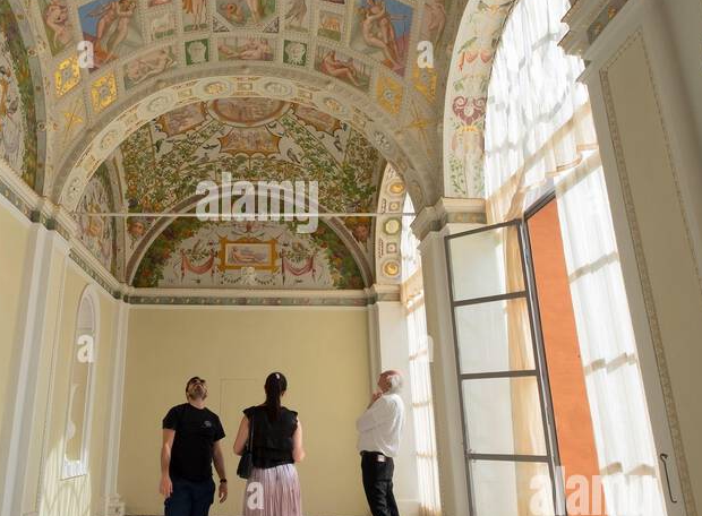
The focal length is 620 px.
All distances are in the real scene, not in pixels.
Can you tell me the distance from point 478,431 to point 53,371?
207 inches

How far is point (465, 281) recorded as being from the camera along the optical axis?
284 inches

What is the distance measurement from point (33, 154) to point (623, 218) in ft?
21.3

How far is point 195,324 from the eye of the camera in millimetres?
12828

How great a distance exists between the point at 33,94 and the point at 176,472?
16.1ft

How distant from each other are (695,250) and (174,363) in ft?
35.5

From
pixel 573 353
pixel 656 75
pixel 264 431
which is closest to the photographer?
pixel 656 75

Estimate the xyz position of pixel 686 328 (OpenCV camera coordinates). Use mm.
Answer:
(1721, 371, 3578)

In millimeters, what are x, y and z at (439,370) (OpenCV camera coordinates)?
(965, 1309, 7458)

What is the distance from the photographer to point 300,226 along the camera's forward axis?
1356 centimetres

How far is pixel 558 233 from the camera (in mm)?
9645

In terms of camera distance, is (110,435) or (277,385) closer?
(277,385)

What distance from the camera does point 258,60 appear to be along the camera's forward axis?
855 cm

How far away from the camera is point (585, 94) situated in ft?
17.7

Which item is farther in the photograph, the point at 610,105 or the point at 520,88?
the point at 520,88

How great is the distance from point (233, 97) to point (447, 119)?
3742mm

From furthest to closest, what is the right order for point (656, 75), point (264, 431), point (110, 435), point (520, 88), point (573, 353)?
point (110, 435)
point (573, 353)
point (520, 88)
point (264, 431)
point (656, 75)

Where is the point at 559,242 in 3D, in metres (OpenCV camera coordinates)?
(2.93, -0.23, 9.59)

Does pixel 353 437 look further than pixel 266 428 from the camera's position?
Yes

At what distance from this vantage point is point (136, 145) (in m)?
10.8

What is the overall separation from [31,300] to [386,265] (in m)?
7.81

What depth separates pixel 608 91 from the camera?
4.25m

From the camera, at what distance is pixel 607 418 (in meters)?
4.92
